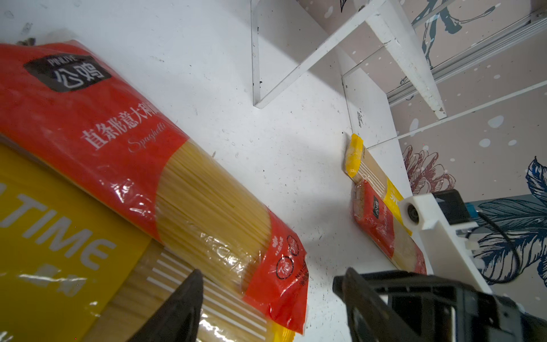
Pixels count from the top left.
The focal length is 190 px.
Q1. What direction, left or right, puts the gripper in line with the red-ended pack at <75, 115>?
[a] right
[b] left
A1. b

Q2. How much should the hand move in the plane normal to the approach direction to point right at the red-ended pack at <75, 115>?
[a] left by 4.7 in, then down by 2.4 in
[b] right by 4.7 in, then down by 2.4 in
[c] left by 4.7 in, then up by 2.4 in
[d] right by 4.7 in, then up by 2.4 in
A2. c

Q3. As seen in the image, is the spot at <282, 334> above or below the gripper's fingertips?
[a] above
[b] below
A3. b

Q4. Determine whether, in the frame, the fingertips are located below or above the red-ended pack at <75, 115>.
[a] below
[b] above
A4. a

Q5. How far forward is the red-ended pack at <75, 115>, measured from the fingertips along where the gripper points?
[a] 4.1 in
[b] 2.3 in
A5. b

